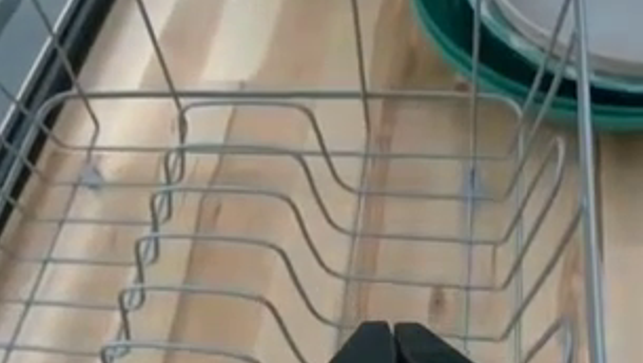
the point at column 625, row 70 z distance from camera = 363 millimeters.
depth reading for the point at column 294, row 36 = 494 millimeters.
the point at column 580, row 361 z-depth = 326 millimeters.
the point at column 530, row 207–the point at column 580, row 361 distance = 92 millimeters.
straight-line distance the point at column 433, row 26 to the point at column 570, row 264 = 158 millimeters.
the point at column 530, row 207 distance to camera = 381 millimeters.
